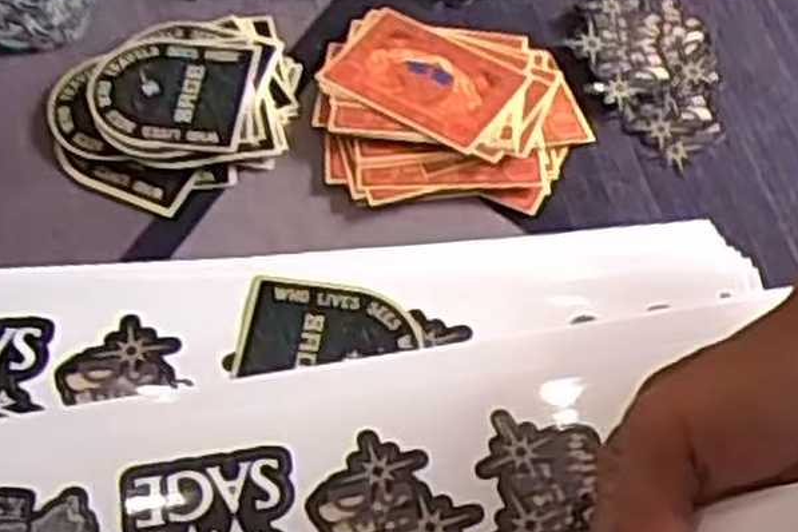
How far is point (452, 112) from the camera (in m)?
0.463
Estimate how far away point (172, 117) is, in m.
0.459
